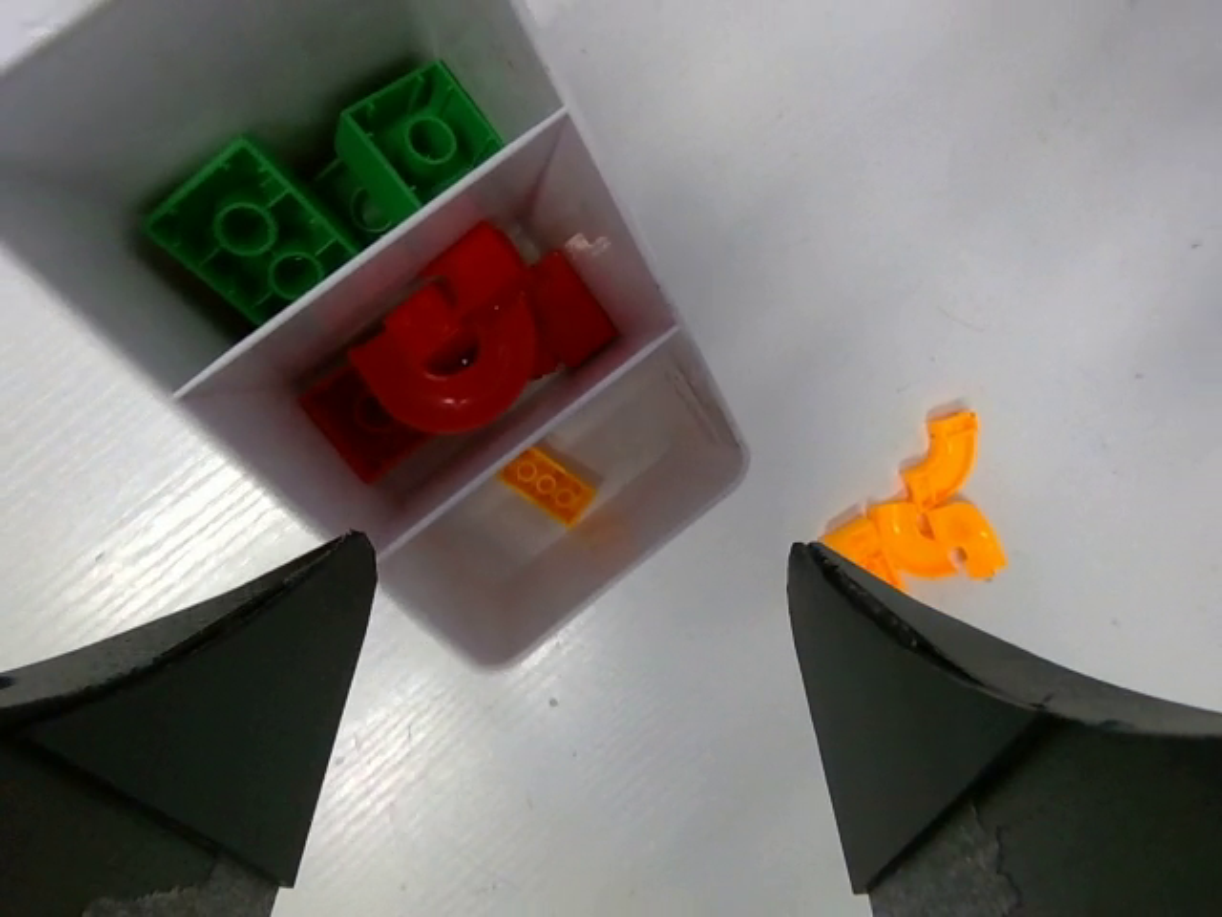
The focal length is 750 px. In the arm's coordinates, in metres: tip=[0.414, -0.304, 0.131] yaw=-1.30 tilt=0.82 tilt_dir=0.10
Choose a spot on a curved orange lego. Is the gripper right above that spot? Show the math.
Curved orange lego: at (930, 482)
Spot straight below the gripper: (536, 489)
Gap right in the image ≈ 0.154 m
Gap up in the image ≈ 0.001 m
Image right, in the arm's axes = (cos(yaw), sin(yaw)) = (cos(-1.30), sin(-1.30)) = (0.267, -0.964)
Image up, in the arm's axes = (-sin(yaw), cos(yaw)) = (0.964, 0.267)
Move = gap right × image right + gap up × image up = 0.154 × (0.267, -0.964) + 0.001 × (0.964, 0.267) = (0.042, -0.148) m
Target = tip + move = (0.414, -0.304) + (0.042, -0.148) = (0.456, -0.452) m
Distance to move = √(0.042² + (-0.148)²) = 0.154 m
Lined up (within 0.02 m)? 0.154 ≥ 0.02, so no
